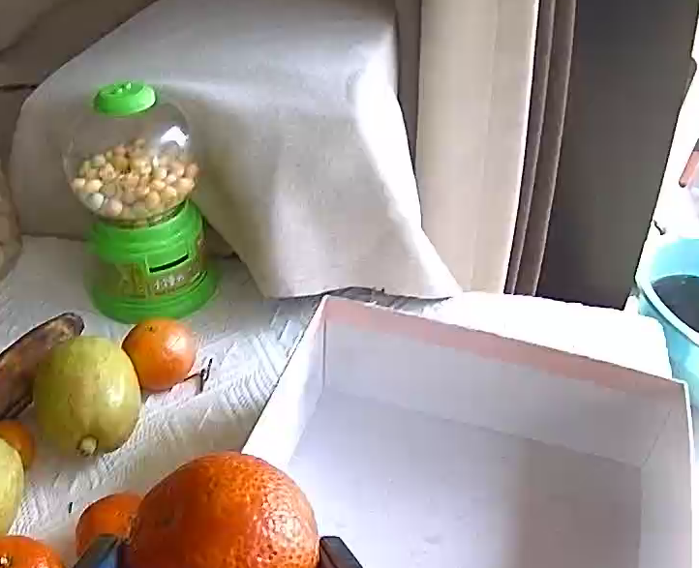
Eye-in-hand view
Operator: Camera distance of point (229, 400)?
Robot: 16.2 inches
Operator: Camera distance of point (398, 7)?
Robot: 24.1 inches
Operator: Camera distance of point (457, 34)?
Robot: 22.5 inches
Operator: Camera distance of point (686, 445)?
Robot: 12.3 inches
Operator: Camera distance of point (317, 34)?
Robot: 21.5 inches
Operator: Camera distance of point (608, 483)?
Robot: 14.6 inches
